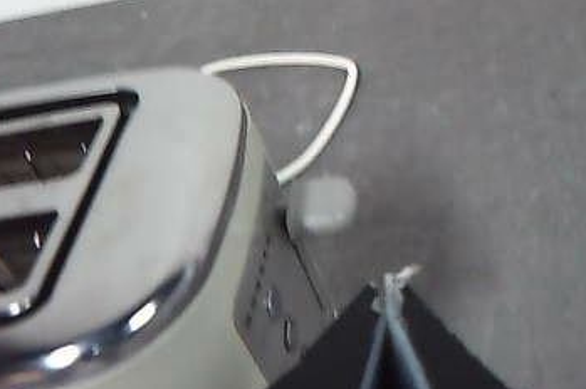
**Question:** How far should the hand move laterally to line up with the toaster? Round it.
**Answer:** 10 centimetres to the left.

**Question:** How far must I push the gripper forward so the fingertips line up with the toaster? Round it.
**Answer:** 10 centimetres.

